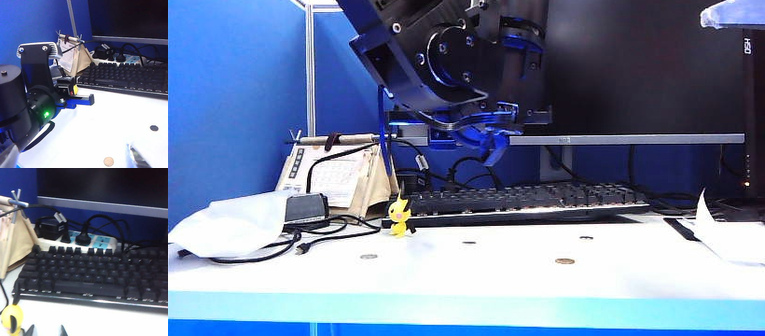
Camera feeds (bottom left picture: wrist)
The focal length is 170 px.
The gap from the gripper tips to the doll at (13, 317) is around 13.3 centimeters.
